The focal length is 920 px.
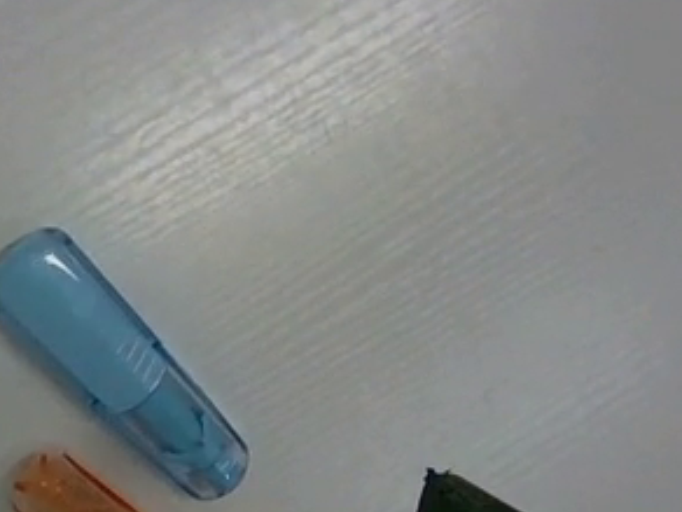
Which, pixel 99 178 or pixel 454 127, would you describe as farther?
pixel 454 127

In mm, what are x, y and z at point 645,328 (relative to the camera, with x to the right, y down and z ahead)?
(90, 23, 291)

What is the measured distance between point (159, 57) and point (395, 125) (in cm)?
6.6

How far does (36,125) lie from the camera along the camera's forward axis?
223mm

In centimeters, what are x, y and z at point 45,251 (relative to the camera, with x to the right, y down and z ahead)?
(-7.0, -0.2, 21.3)

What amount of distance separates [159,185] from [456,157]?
83mm

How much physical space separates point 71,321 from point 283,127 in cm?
7.6

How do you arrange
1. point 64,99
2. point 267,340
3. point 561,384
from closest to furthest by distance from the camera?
point 64,99 < point 267,340 < point 561,384

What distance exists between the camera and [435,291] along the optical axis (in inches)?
10.44

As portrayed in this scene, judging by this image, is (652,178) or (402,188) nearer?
(402,188)

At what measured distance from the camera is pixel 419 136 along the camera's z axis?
261 millimetres

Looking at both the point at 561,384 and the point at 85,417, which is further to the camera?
the point at 561,384

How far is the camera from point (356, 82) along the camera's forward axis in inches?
9.97

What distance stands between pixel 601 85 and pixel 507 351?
0.260 ft

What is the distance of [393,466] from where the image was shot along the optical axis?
0.865ft

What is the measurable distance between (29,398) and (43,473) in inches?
0.77

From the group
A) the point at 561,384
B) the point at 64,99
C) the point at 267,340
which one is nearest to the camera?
the point at 64,99

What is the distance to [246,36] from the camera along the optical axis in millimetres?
242

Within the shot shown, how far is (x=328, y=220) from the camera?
0.252m

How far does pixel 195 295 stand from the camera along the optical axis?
0.787 feet

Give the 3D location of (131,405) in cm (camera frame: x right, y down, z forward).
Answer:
(-5.2, 3.7, 22.4)

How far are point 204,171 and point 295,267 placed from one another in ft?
0.116

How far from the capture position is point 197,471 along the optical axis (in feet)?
0.764
